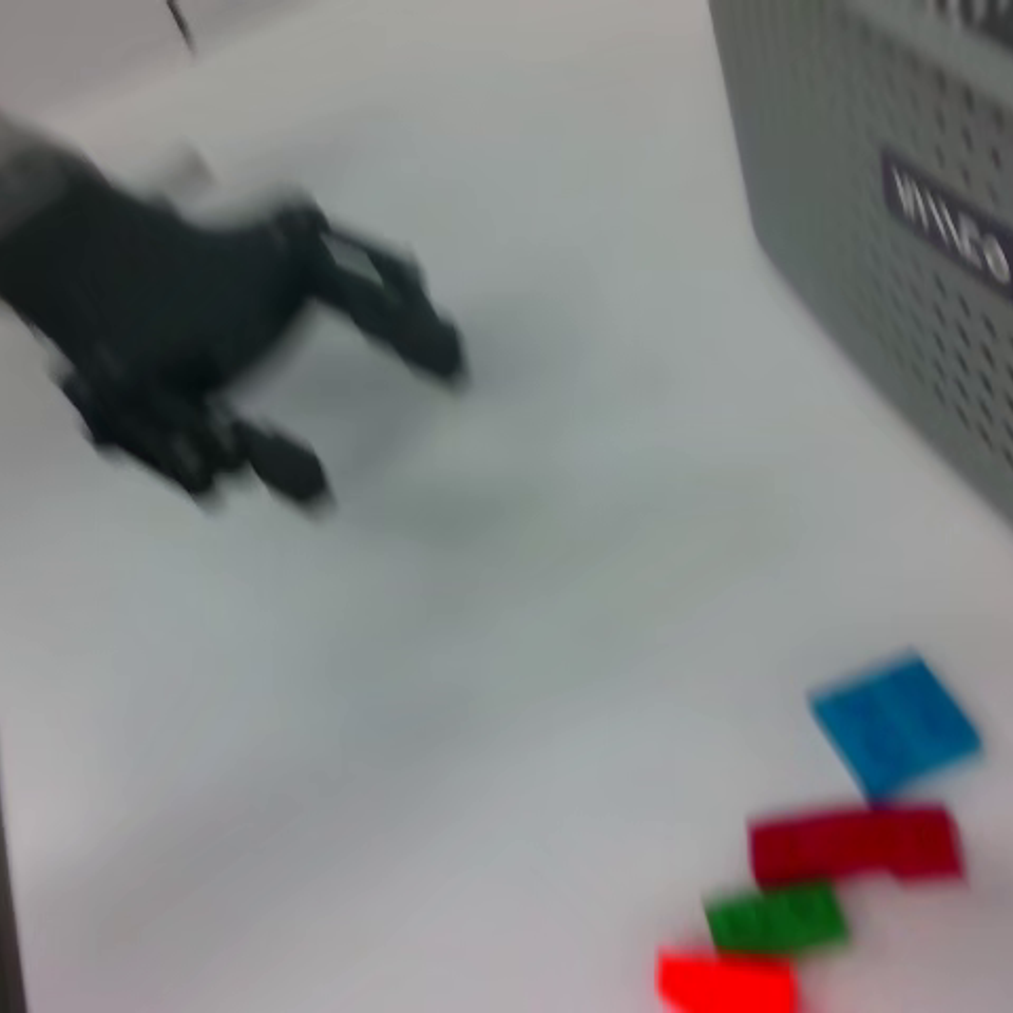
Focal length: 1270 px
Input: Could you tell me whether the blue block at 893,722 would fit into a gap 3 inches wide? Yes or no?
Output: Yes
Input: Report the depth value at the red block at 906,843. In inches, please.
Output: 12.4 inches
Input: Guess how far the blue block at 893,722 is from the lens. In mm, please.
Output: 333 millimeters
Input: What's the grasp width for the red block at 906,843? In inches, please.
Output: 0.6 inches
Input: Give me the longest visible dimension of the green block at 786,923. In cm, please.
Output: 3.1 centimeters
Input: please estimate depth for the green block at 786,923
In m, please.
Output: 0.313 meters
